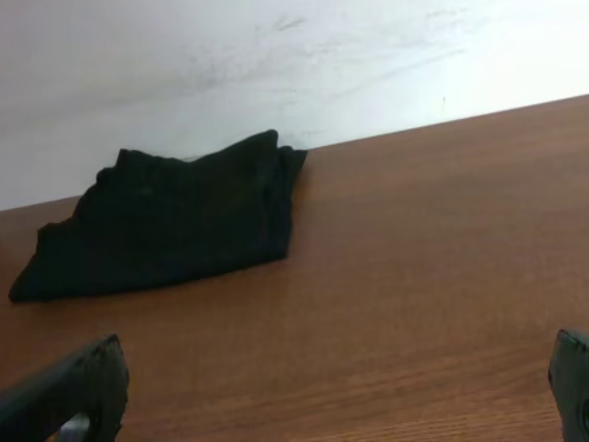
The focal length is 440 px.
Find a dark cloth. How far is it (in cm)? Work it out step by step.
Pixel: (176, 221)
Edge pixels: (38, 232), (289, 198)
Span in pixels = √((289 − 38)² + (232 − 198)²) = 253 px
Real span ≈ 29.6 cm
Depth = focal length × real span ÷ span in pixels = 440 × 29.6 ÷ 253 = 51.5 cm
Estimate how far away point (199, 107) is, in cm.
60.5
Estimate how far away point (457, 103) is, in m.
0.61
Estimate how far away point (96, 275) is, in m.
0.44
